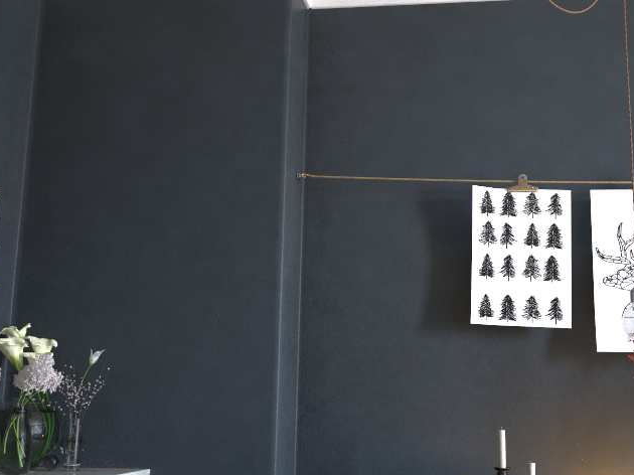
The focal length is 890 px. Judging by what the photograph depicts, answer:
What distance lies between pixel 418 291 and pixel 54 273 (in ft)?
4.80

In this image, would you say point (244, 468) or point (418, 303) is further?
point (418, 303)

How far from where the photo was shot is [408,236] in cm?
371

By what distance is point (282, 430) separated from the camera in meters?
3.44

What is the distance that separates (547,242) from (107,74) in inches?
76.4

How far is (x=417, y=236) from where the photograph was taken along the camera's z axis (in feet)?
12.2

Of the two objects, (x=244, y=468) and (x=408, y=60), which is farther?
(x=408, y=60)

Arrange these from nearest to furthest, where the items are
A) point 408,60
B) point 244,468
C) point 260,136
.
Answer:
point 244,468 < point 260,136 < point 408,60

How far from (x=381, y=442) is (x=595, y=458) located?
837mm

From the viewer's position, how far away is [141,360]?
3527 millimetres

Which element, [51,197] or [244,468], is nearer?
[244,468]

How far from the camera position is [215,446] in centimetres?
341

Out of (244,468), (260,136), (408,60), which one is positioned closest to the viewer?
(244,468)

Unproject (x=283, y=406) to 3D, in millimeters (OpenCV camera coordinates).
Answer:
(-128, 648, 3465)

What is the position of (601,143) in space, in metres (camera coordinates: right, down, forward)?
(1.18, -0.39, 3.62)

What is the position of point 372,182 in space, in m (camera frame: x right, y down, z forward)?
(0.24, -0.23, 3.78)

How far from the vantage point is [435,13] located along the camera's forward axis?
12.7 ft

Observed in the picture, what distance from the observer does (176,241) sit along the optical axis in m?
3.59

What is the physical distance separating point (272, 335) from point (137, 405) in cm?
58

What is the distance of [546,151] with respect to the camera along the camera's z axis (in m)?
3.66

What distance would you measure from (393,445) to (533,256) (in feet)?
3.08

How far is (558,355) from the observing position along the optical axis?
3500 millimetres

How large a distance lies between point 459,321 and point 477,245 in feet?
1.06
